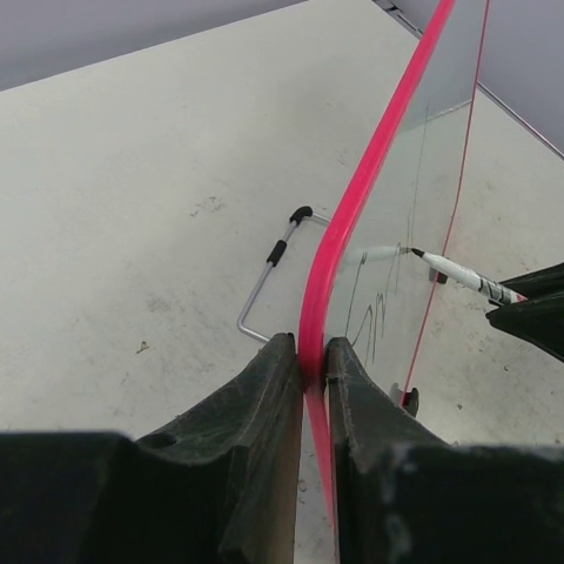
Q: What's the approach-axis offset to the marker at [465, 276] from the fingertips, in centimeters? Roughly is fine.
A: 11 centimeters.
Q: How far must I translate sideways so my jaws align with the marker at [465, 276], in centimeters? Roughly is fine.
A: Right: 8 centimeters.
